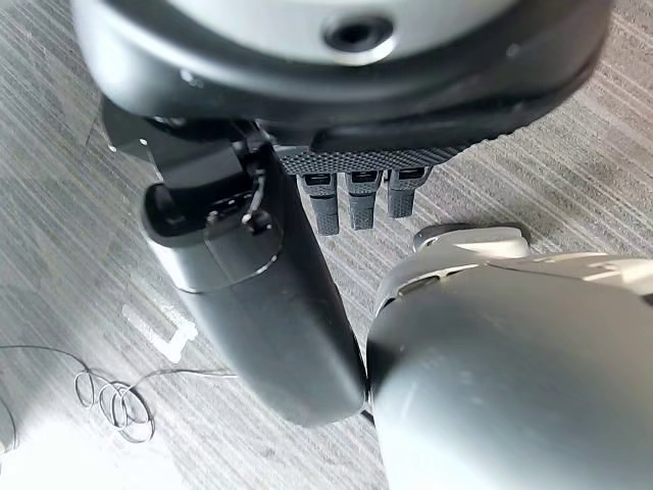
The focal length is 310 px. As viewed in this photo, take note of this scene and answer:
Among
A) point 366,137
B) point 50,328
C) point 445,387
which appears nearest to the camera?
point 366,137

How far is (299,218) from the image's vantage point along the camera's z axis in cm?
6.6

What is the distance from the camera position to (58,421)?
1.119 metres

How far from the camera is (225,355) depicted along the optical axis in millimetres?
74

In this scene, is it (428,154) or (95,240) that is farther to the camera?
(95,240)

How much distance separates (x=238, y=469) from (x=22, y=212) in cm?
102.9

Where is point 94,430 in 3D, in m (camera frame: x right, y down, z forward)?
(-0.789, 0.601, 1.042)

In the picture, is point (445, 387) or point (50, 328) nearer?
point (445, 387)

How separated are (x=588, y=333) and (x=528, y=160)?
555 millimetres

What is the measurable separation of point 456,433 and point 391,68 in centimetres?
7.9

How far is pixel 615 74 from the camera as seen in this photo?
0.473m

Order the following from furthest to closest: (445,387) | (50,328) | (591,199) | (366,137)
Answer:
(50,328) > (591,199) > (445,387) > (366,137)

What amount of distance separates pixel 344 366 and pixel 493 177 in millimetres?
566

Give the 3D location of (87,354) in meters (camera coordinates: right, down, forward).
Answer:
(-0.759, 0.321, 0.977)

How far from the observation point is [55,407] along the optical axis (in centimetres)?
111.2

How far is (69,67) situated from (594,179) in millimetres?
1191

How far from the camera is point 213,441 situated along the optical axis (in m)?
0.840

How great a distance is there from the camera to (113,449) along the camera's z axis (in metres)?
1.017

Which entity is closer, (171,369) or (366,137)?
(366,137)

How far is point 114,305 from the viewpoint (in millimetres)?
879

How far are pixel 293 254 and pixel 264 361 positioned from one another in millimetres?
28

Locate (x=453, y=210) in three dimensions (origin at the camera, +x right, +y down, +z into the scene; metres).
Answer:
(0.236, -0.080, 0.566)

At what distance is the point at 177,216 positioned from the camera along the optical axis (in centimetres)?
6.2
